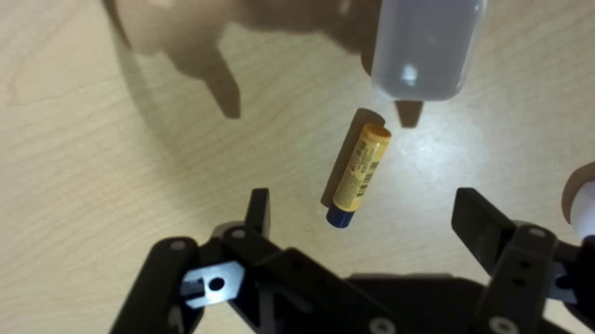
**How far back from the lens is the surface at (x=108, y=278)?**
Maybe 11.3 in.

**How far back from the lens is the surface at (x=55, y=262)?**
Maybe 11.0 in.

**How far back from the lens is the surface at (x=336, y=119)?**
Maybe 7.7 in.

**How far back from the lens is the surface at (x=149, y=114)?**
Maybe 7.9 in.

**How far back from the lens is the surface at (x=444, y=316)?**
Maybe 3.3 in.

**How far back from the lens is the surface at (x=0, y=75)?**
Maybe 7.6 in.

